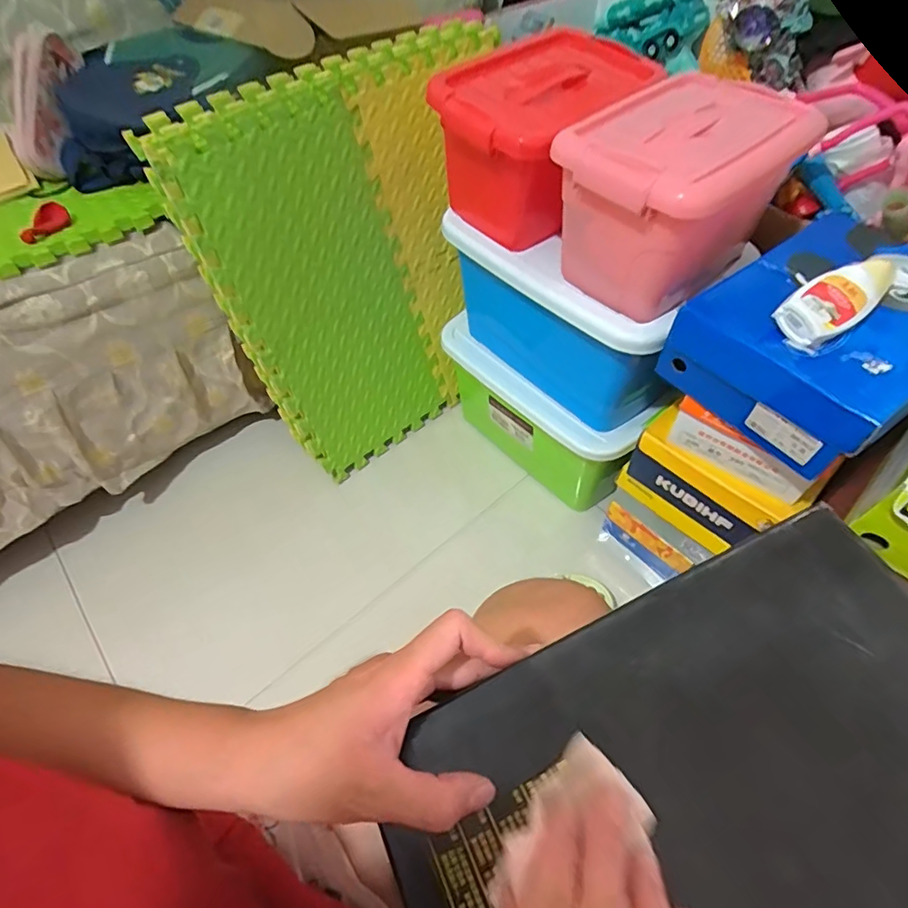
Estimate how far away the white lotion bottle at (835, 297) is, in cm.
51.8
